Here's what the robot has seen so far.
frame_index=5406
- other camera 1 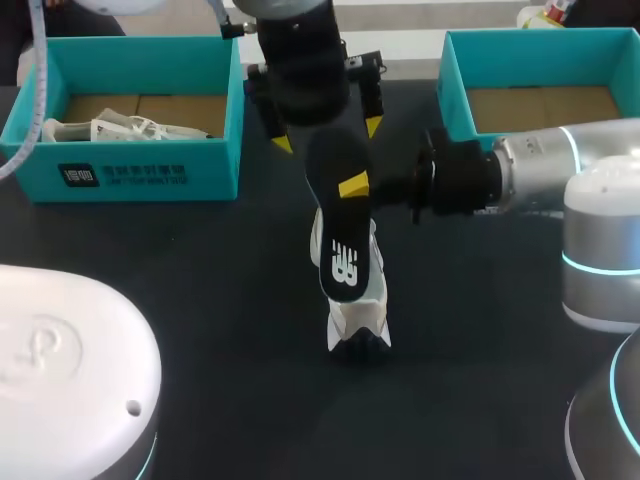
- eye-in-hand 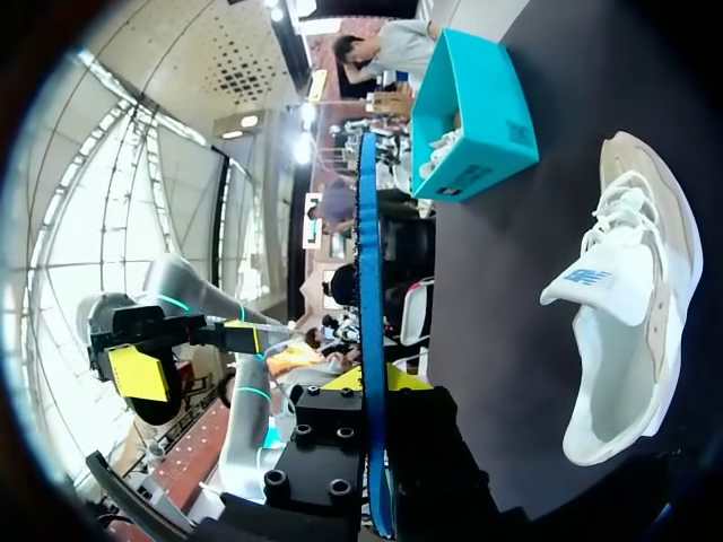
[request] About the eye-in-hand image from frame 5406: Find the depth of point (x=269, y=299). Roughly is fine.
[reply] Approx. 7.0 m.
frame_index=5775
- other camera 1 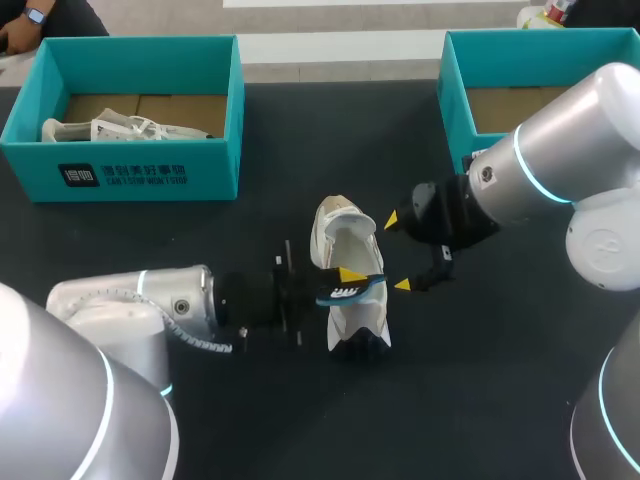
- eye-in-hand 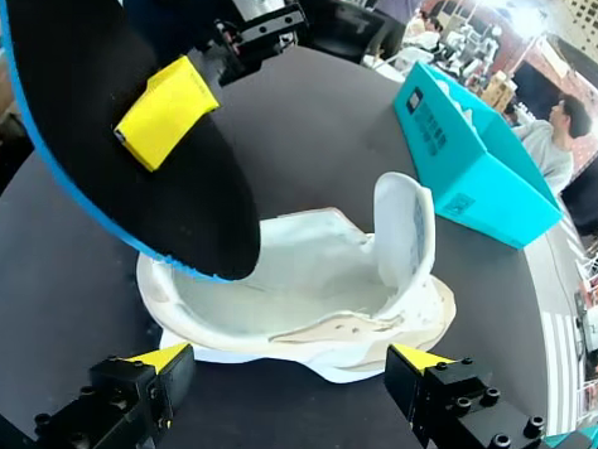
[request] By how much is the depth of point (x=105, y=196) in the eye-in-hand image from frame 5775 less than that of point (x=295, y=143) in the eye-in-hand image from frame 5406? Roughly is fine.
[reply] 5.3 m.
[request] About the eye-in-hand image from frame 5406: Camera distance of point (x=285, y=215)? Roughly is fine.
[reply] Approx. 6.3 m.
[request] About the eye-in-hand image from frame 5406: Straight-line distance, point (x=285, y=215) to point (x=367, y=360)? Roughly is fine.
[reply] Approx. 7.0 m.
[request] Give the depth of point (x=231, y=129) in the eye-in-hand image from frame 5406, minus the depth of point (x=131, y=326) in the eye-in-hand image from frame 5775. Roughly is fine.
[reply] 4.6 m.
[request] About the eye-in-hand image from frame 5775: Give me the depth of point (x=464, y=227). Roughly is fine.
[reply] Approx. 0.4 m.
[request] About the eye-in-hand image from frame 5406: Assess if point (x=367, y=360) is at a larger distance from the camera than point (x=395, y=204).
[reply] No.
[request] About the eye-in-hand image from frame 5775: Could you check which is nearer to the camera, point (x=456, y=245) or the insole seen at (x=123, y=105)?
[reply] The insole seen at (x=123, y=105).
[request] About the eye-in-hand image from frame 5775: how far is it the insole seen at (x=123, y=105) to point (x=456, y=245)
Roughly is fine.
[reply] Approx. 0.4 m.
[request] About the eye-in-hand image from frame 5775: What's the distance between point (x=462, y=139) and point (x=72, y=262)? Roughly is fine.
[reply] Approx. 0.5 m.
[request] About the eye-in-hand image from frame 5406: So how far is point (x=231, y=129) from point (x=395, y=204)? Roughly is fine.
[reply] Approx. 5.9 m.
